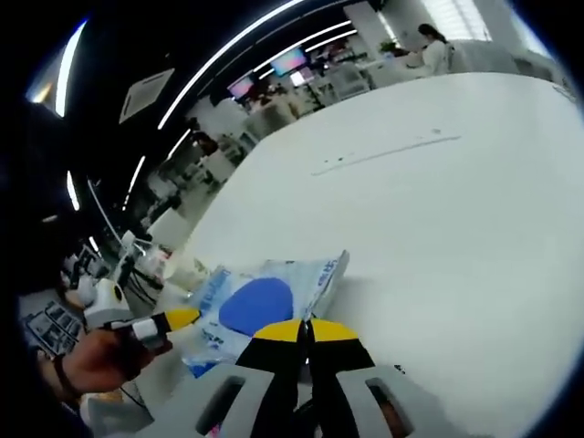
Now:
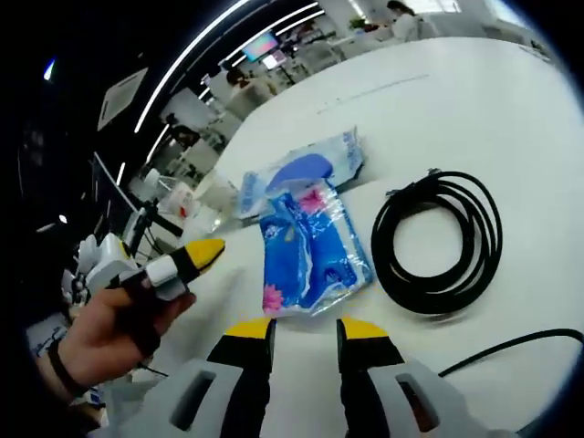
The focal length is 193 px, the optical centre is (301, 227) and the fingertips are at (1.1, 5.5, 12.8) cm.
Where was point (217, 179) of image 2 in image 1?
[184, 261]
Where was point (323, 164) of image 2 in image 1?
[285, 303]
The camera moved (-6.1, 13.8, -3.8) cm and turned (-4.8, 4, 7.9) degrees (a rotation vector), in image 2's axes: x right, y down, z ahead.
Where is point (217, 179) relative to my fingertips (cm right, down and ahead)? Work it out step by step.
In image 1: (184, 261)
Lens distortion: too large to triangulate
Depth: about 28.2 cm
Right of the camera: about -13.4 cm
Down from the camera: about -7.7 cm
Offset = (right, down, depth) - fingertips = (-13.4, -7.7, 28.2) - (1.1, 5.5, 12.8) = (-14.5, -13.2, 15.4) cm
Between the fingers? no
